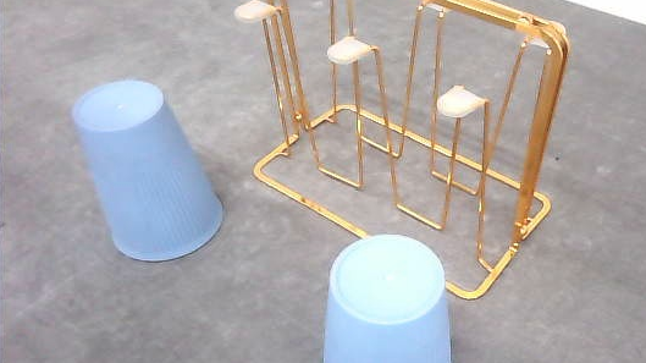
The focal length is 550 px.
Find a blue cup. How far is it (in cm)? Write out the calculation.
Location: (160, 204)
Edges: (119, 81), (178, 255)
Apparent size = sqrt((178 - 119)^2 + (255 - 81)^2) = 184 px
Actual size ≈ 12.6 cm
Distance from the camera = focal length * actual size / apparent size = 550 * 12.6 / 184 = 37.7 cm
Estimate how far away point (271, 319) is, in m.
0.38
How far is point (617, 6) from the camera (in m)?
0.66
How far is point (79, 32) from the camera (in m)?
0.63
